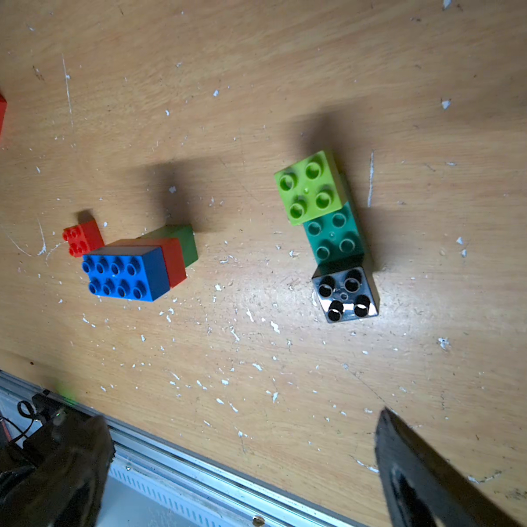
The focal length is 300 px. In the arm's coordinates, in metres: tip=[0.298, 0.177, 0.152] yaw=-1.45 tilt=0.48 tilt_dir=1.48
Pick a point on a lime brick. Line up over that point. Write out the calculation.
Lime brick: pixel (310, 183)
Spot straight below the gripper: (314, 292)
Gap right in the picture ≈ -0.009 m
Gap up in the picture ≈ 0.060 m
Picture right, in the arm's axes = (cos(yaw), sin(yaw)) = (cos(-1.45), sin(-1.45)) = (0.121, -0.993)
Picture up, in the arm's axes = (-sin(yaw), cos(yaw)) = (0.993, 0.121)
Move = gap right · picture right + gap up · picture up = -0.009 · (0.121, -0.993) + 0.060 · (0.993, 0.121) = (0.058, 0.016) m
Goal = tip + move = (0.298, 0.177) + (0.058, 0.016) = (0.356, 0.193) m
Length of the move = √(0.058² + 0.016²) = 0.060 m
Already lined up (within 0.02 m)? 0.060 ≥ 0.02, so no
